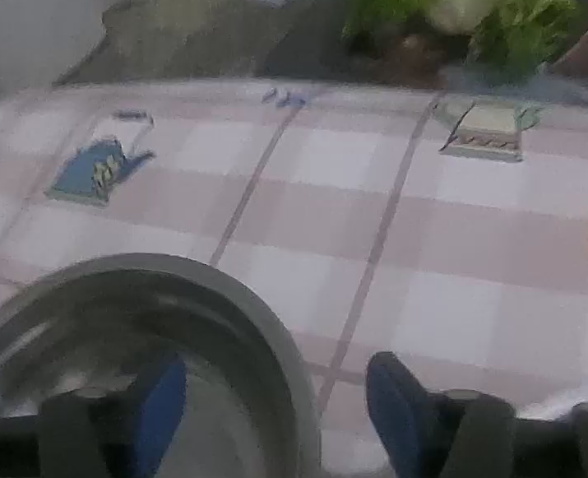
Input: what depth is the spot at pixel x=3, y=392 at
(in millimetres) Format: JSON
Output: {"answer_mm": 200}
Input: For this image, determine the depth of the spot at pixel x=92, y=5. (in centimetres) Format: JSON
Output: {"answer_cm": 146}
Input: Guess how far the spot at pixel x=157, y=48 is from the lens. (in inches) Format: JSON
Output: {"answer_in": 55}
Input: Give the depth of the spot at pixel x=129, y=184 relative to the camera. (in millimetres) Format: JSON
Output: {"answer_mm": 339}
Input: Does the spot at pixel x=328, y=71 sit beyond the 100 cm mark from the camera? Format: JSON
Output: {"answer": false}
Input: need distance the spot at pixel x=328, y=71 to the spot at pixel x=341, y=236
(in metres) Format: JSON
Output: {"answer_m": 0.21}
